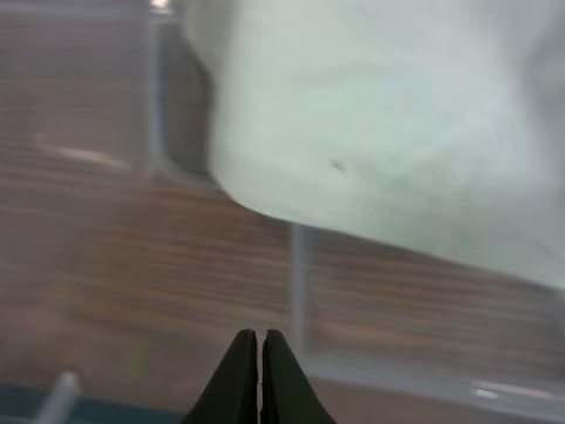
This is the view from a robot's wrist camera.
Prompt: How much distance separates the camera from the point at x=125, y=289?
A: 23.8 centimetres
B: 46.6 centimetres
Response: A

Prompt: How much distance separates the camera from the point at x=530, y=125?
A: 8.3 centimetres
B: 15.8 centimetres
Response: B

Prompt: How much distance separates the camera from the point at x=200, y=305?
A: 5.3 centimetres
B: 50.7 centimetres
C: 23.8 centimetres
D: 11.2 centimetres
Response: C

